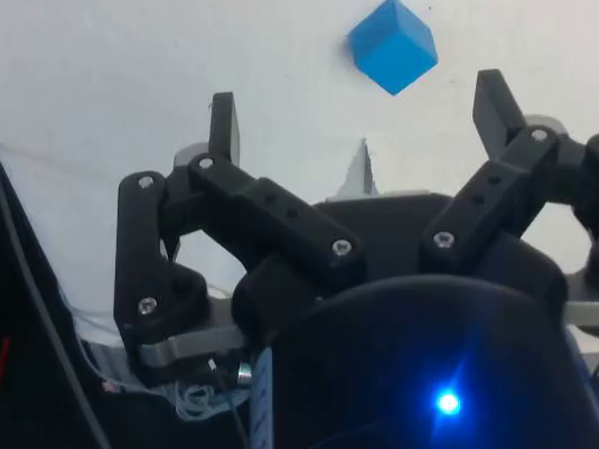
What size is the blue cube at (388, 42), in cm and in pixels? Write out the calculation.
Actual size ≈ 6.8 cm
Edges: (366, 17), (418, 77)
Size in pixels = √((418 − 366)² + (77 − 17)²) = 79 px
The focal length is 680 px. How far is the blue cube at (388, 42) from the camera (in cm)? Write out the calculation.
Depth = focal length × actual size / size in pixels = 680 × 6.8 / 79 = 58.5 cm
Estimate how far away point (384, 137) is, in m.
0.680
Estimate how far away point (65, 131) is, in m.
0.673
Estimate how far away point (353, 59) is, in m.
0.613
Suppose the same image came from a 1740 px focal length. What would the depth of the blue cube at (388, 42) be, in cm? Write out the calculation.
Depth = focal length × actual size / size in pixels = 1740 × 6.8 / 79 = 149.8 cm
